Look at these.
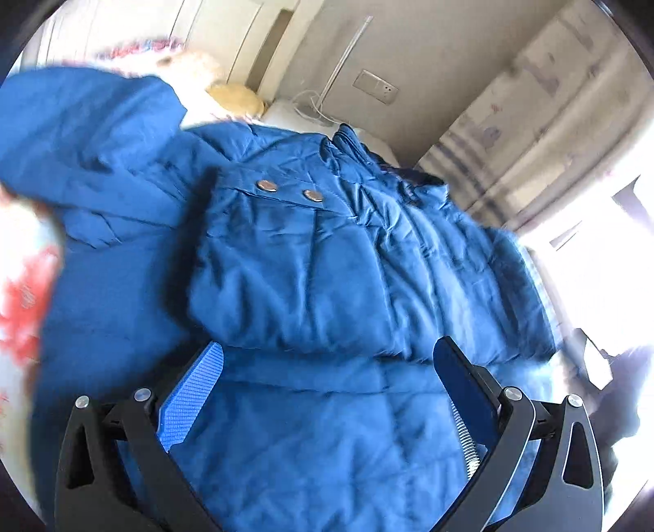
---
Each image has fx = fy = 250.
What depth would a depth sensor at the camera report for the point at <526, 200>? 0.537 m
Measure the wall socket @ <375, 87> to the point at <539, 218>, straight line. 0.765 m
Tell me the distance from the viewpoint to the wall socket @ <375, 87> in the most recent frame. 0.790 m
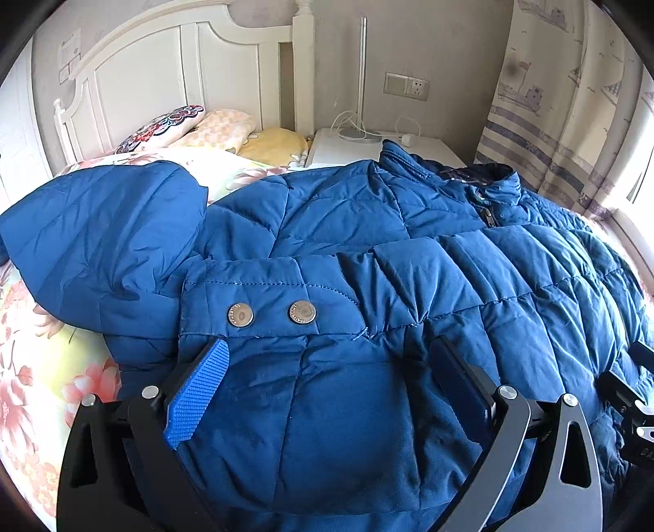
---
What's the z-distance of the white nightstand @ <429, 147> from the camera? 0.776 m
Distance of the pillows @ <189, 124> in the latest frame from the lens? 0.603 m
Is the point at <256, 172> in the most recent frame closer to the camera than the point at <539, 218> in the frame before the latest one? Yes
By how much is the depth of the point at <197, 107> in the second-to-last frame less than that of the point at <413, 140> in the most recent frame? 0.568 m
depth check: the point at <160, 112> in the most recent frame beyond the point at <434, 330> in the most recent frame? Yes
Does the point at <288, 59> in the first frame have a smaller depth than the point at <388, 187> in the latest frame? No
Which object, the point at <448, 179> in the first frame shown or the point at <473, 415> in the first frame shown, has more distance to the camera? The point at <448, 179> in the first frame shown
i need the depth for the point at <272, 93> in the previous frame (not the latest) 0.757 m
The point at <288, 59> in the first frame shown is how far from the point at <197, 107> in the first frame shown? 0.687 m
